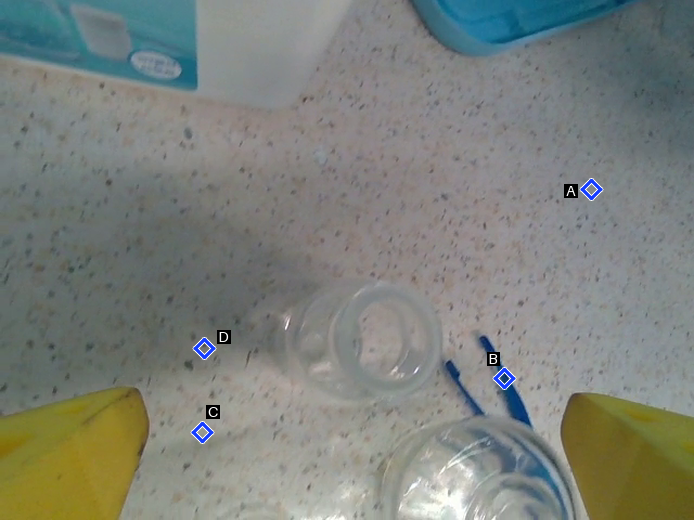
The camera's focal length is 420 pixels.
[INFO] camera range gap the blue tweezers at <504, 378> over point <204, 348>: 3.7 cm
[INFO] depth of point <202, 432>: 17.3 cm
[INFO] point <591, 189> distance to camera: 27.4 cm
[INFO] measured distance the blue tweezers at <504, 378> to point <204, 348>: 14.9 cm
